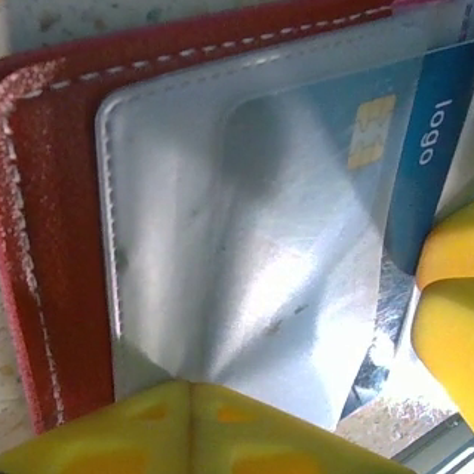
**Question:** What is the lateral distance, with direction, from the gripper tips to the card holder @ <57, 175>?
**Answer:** Probably 0.015 m to the left.

